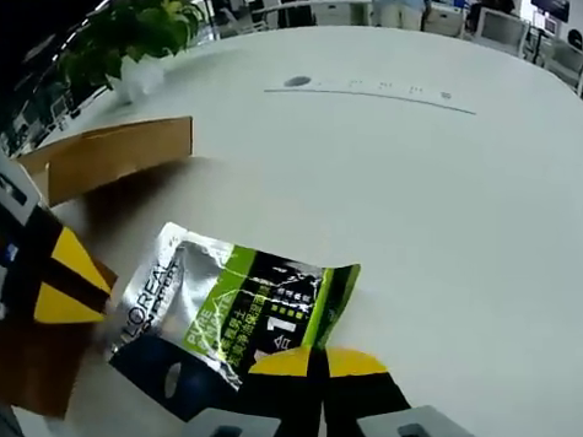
Question: how much behind point 98,176 is point 378,136
(A) 4.0 centimetres
(B) 1.9 centimetres
(C) 8.5 centimetres
Answer: (C) 8.5 centimetres

Question: which one closer to camera, point 381,133 or point 172,367?
(A) point 381,133
(B) point 172,367
Answer: (B) point 172,367

Question: Seen from the camera, which is farther off, point 176,58 or point 280,166?
(A) point 280,166
(B) point 176,58
Answer: (B) point 176,58

Question: What depth does the camera see point 398,363 at?
(A) 11.0 centimetres
(B) 2.7 centimetres
(C) 22.0 centimetres
(D) 5.5 centimetres
Answer: (A) 11.0 centimetres

Question: Estimate, in the real 3D scene, the distance from point 378,136 to point 176,58.
(A) 167.2 centimetres
(B) 100.4 centimetres
Answer: (B) 100.4 centimetres

Question: Estimate the real-world distance between point 381,133 and point 172,367.
(A) 25.9 centimetres
(B) 13.5 centimetres
(C) 7.1 centimetres
Answer: (A) 25.9 centimetres

Question: Using depth, how far is point 398,363 from point 280,166?
(A) 17.8 centimetres
(B) 10.5 centimetres
Answer: (A) 17.8 centimetres

